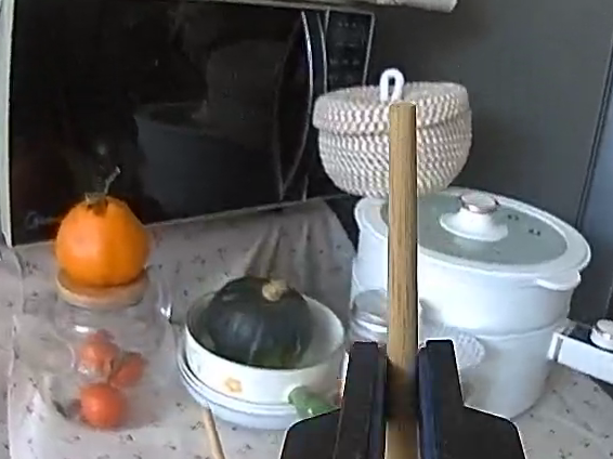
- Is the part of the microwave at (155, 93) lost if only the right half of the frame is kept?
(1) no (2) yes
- (2)
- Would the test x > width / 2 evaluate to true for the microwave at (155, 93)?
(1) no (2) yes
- (1)
